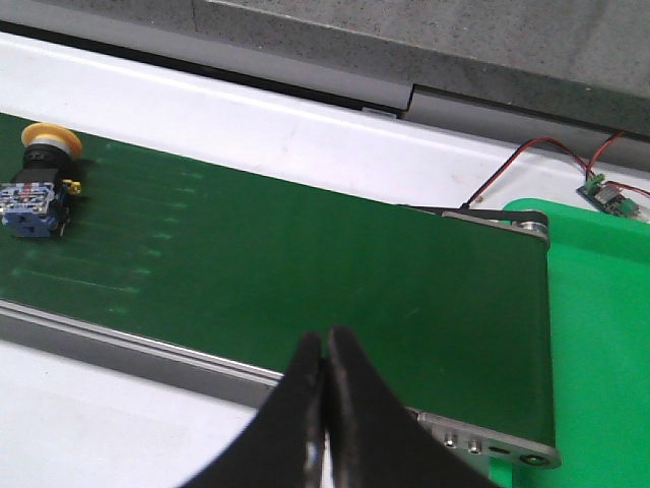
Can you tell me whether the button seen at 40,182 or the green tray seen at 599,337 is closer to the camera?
button
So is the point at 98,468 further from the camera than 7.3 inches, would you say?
Yes
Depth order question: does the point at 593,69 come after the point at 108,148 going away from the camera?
Yes
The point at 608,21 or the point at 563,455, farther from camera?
point at 608,21
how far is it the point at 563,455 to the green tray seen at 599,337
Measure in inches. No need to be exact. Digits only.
4
